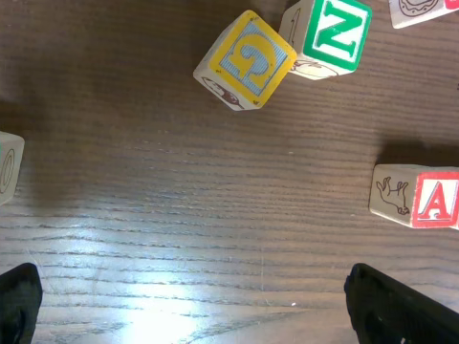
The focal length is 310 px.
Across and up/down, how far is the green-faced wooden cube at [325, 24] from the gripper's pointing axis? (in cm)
right 6.0 and up 7.1

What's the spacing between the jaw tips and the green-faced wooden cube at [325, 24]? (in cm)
12.1

